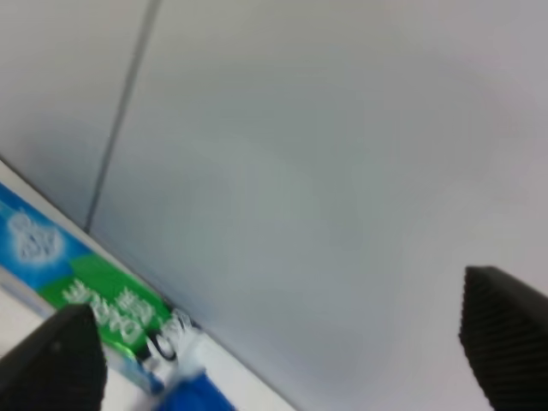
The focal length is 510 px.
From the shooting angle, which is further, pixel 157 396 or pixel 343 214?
pixel 157 396

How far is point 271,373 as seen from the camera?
0.497m

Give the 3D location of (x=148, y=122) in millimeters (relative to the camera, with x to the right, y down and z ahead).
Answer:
(-79, -56, 333)

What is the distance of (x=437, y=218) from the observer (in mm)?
279

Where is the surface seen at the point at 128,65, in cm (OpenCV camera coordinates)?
(-8.5, -8.5, 30.9)

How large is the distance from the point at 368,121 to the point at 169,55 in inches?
4.66

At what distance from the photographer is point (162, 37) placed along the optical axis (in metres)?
0.285

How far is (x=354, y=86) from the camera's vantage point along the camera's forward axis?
0.250 m

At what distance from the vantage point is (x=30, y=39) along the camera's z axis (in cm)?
33.3

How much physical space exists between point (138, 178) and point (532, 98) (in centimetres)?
26.3

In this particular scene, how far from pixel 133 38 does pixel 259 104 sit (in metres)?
0.083

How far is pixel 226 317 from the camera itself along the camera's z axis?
451 mm

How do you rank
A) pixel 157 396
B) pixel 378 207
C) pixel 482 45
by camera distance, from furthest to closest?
pixel 157 396
pixel 378 207
pixel 482 45

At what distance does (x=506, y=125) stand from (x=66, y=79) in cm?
26.8

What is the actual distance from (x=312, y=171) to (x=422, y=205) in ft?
0.209

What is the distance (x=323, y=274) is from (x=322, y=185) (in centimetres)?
8.0

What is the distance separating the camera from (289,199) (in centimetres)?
32.0

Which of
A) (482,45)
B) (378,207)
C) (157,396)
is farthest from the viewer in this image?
(157,396)

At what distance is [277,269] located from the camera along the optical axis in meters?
0.374

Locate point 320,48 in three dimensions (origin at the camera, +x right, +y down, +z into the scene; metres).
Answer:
(0.023, -0.076, 0.246)

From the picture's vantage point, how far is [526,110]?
0.221 m

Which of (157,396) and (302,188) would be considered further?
(157,396)
